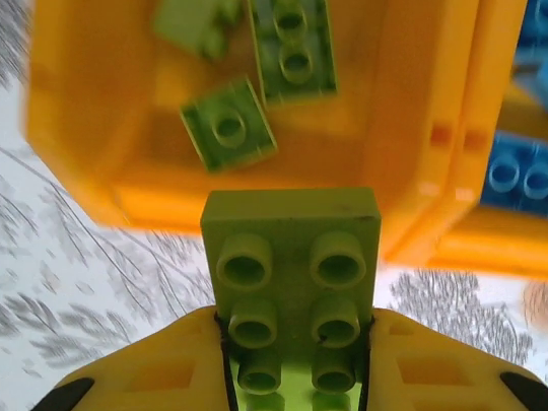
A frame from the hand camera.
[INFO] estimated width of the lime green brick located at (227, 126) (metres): 0.03
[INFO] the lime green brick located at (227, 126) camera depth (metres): 0.16
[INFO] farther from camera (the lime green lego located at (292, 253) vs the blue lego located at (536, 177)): blue lego
